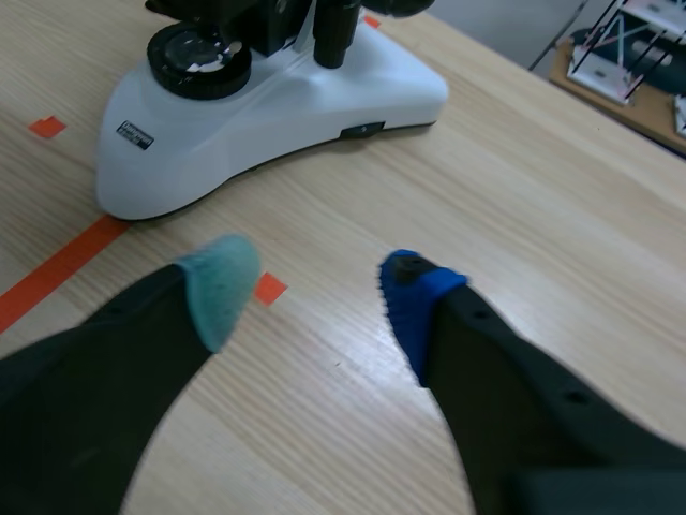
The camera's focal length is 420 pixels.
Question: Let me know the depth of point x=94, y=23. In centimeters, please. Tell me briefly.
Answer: Its depth is about 38.0 cm.

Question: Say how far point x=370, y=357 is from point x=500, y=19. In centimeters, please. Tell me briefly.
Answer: Estimated: 133.6 cm.

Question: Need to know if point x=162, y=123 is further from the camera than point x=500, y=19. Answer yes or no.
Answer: no

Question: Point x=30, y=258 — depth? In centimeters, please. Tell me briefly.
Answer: Point x=30, y=258 sits about 27.0 cm away.

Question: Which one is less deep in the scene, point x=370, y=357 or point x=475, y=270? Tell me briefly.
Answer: Point x=370, y=357, by the look of it.

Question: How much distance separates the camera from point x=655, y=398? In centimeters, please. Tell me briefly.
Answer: The camera is 31.8 cm from point x=655, y=398.

